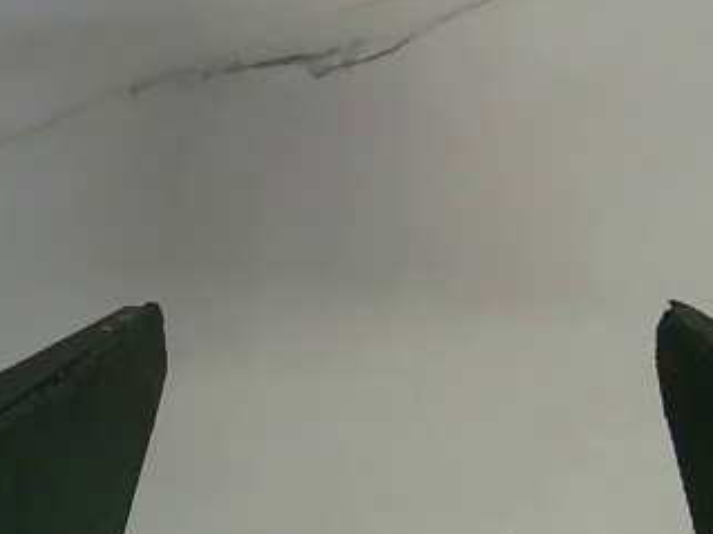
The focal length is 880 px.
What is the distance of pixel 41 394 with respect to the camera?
11.0 cm

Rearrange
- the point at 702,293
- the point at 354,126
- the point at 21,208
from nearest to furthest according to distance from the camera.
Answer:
the point at 21,208
the point at 354,126
the point at 702,293

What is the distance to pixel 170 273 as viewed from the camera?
0.750 ft

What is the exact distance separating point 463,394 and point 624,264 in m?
0.065

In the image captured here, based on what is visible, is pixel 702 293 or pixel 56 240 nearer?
pixel 56 240

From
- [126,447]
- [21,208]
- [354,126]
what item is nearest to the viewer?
[126,447]

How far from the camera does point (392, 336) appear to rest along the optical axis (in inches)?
9.50

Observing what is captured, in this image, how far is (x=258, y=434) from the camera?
0.230 m

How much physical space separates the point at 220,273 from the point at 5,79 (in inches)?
2.87

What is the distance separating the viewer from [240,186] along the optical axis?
0.235 metres

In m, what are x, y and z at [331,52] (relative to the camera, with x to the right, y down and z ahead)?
(-0.007, -0.061, 0.244)

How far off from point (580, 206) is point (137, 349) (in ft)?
0.520

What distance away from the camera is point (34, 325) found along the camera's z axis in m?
0.220

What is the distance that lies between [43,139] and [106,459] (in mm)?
119

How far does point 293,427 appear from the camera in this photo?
23.3 centimetres

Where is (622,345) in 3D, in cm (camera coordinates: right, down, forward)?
(8.0, 2.3, 25.9)

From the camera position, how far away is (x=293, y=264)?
23.7cm

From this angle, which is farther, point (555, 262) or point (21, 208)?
point (555, 262)

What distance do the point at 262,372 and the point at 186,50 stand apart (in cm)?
8.8

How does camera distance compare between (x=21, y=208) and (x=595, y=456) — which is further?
(x=595, y=456)

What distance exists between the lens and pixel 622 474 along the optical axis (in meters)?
0.255

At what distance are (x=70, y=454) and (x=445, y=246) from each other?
0.147 meters

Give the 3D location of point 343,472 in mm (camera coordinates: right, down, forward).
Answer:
(-3, 54, 235)
